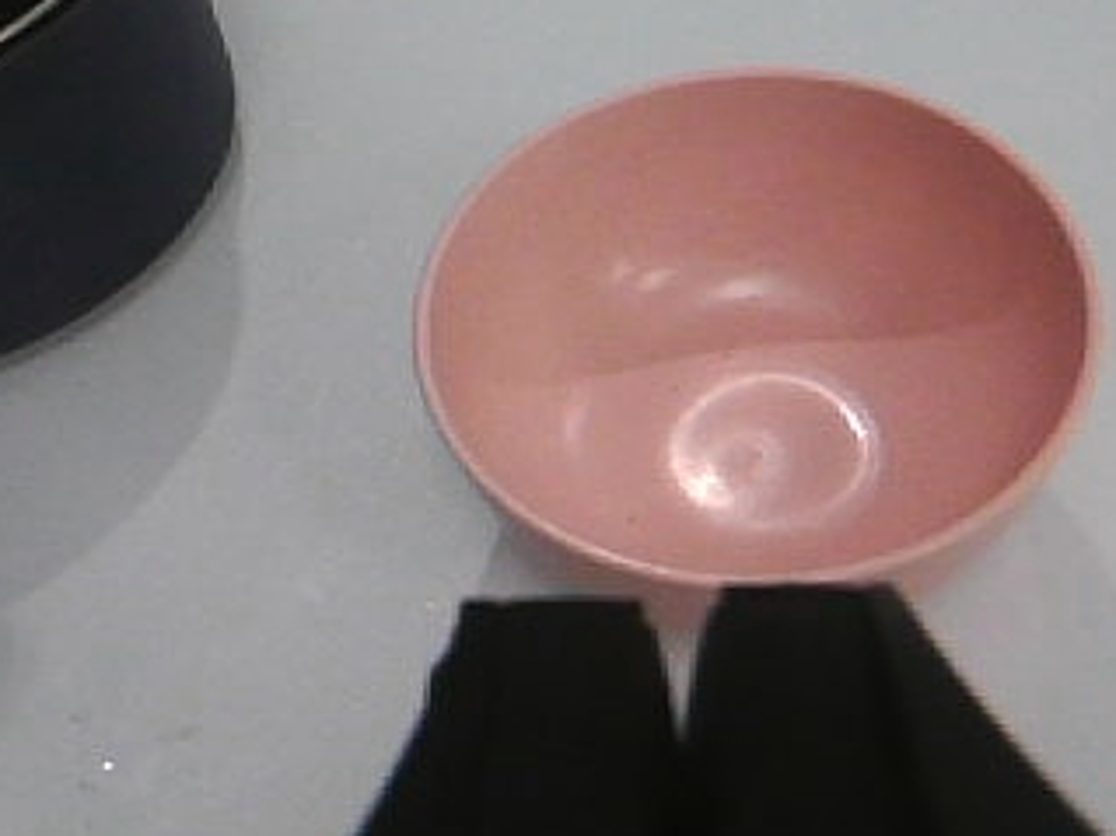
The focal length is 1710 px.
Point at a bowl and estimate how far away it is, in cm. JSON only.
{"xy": [764, 327], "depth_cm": 40.6}
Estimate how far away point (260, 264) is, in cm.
45.0
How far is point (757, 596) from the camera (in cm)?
10.9
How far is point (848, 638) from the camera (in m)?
0.101
